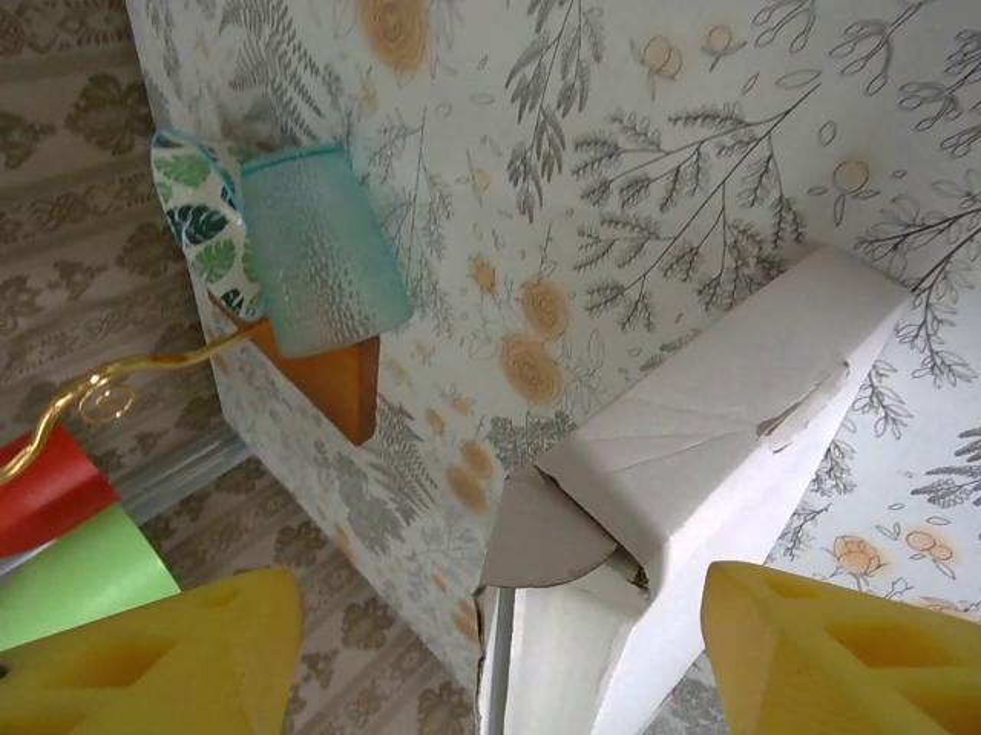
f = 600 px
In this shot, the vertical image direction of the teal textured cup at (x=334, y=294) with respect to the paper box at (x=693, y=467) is up.
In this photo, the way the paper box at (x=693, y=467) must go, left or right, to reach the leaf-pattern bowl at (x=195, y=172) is left.
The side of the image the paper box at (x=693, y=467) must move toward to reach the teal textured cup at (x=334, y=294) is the left.
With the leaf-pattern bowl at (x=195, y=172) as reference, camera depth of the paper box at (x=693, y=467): closer.
